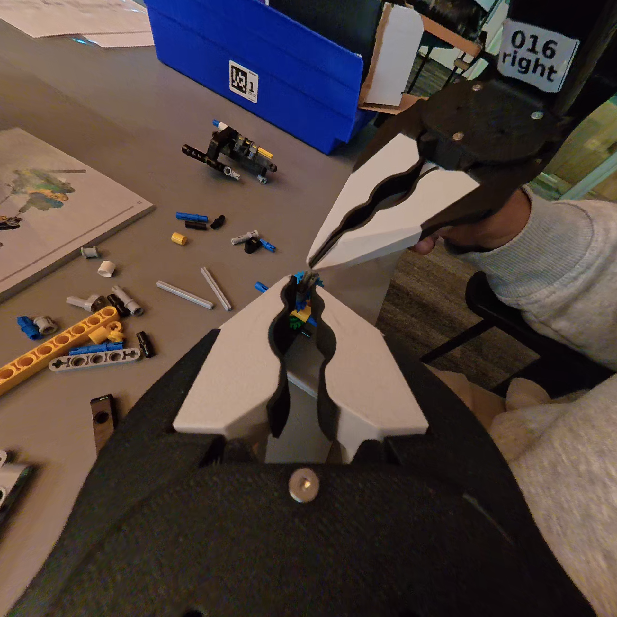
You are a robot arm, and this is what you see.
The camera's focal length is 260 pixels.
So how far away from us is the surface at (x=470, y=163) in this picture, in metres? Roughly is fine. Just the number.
0.15
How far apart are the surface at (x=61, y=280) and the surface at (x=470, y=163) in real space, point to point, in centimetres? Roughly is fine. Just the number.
25
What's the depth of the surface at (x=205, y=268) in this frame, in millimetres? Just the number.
190
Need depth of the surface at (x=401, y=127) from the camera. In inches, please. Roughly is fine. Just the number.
7
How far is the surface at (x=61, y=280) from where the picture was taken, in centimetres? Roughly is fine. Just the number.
16
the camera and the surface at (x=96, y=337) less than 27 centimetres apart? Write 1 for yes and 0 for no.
1
